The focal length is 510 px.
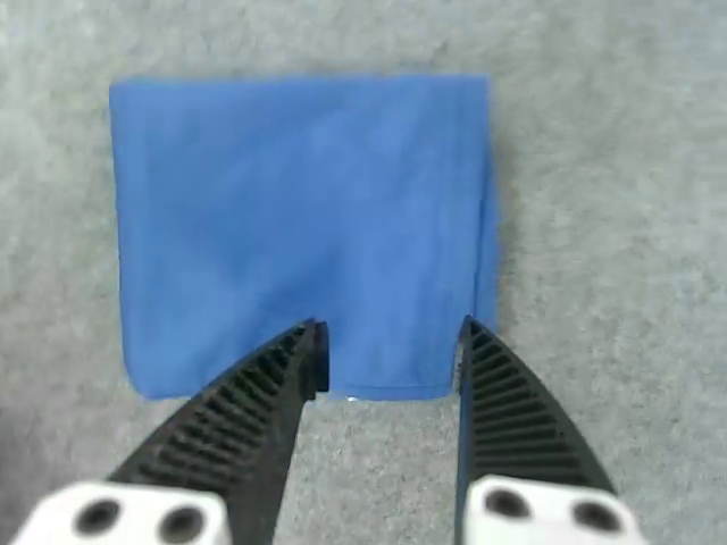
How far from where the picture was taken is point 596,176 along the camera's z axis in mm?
256

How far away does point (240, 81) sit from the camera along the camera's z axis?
0.222 m

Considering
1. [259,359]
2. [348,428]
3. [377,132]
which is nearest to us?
[259,359]

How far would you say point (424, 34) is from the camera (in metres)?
0.245

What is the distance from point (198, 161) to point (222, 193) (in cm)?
1.7

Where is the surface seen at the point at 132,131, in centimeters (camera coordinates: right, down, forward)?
(-9.7, -5.8, 22.3)

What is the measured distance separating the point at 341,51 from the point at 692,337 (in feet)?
0.750

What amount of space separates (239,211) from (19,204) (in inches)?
4.29

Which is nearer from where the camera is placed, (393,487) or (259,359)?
(259,359)

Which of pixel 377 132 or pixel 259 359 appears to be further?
pixel 377 132

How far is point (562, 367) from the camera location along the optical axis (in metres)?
0.267

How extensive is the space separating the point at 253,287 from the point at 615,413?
19.7 centimetres

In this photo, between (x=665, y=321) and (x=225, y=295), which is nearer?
(x=225, y=295)

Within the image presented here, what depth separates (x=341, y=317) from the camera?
0.234 m

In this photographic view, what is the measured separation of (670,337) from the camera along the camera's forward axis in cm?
26.7

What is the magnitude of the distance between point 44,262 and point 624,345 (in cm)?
29.1

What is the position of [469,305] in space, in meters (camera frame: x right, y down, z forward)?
(0.051, 0.018, 0.232)

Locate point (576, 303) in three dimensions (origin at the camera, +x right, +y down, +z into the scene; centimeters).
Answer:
(11.1, 1.9, 26.3)

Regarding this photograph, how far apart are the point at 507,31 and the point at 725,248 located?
156mm

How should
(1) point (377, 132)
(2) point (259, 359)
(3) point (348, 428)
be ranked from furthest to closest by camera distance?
1. (3) point (348, 428)
2. (1) point (377, 132)
3. (2) point (259, 359)

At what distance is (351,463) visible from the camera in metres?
0.268

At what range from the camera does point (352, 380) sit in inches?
9.28

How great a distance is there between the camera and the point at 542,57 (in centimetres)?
24.9
